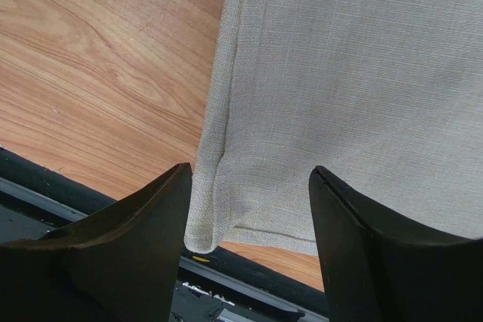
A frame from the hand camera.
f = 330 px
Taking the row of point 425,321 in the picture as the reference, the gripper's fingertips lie above it.
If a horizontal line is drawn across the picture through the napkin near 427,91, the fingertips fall below it.
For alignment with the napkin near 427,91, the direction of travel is right.
